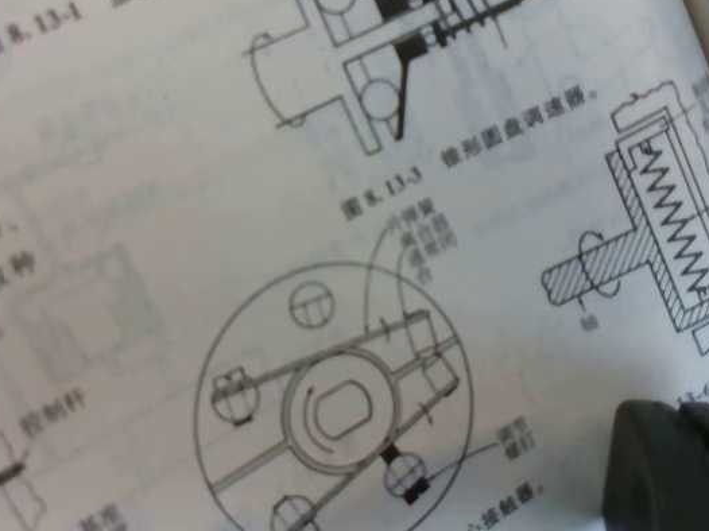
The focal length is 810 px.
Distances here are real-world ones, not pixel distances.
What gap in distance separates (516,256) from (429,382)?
0.022 meters

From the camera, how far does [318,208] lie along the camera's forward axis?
10.9 centimetres

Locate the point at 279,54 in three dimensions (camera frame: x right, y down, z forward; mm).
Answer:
(-10, -28, 107)

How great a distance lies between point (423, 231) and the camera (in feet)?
0.372

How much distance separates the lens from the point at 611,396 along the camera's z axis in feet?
0.401

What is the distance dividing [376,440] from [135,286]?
0.038 meters

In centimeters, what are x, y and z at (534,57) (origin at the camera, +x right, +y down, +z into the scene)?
(2.6, -3.0, 11.9)

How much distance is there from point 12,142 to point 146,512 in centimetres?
4.8

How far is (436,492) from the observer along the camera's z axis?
11.3cm

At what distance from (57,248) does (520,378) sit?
2.57 inches

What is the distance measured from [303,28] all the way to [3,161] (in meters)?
0.041

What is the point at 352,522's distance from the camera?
11.0 centimetres

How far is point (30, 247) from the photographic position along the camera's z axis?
9.8 centimetres

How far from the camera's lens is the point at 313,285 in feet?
0.355

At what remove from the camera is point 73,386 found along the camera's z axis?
99mm

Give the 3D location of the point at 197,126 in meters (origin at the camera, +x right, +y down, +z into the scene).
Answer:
(-0.020, -0.018, 0.104)

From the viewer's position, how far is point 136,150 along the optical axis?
0.333 ft

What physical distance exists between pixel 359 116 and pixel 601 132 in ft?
0.125
